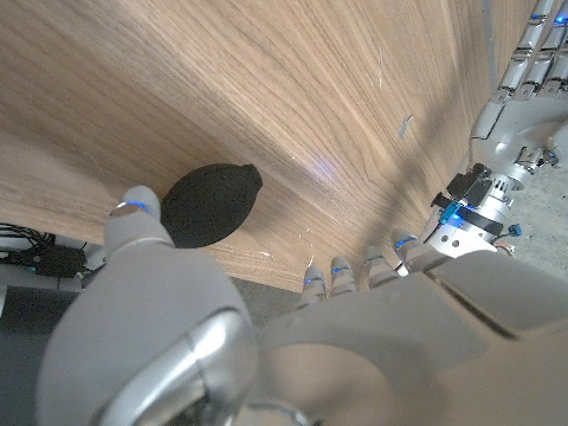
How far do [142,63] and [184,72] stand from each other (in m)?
0.026

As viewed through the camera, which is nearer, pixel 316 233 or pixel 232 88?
pixel 232 88

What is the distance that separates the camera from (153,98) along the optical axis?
0.182 metres

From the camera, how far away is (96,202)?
7.10 inches

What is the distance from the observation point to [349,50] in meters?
0.276

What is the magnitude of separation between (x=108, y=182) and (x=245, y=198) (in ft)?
0.312

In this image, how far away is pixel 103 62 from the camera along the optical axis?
0.523 feet

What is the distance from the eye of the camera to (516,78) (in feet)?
1.070

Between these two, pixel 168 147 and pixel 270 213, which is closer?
pixel 168 147

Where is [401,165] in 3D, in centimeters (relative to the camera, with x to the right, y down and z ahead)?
(18.6, -6.9, 42.1)

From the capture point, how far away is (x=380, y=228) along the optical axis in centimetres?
45.4

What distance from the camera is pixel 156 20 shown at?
0.556ft

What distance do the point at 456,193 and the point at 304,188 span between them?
0.168 m

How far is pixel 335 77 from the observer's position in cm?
27.6

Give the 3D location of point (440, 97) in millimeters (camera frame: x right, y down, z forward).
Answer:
(246, -166, 423)

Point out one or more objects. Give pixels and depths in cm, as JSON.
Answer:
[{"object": "air blower", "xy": [211, 205], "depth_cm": 19.4}]

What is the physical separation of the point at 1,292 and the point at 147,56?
1.244 feet

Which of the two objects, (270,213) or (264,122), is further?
(270,213)
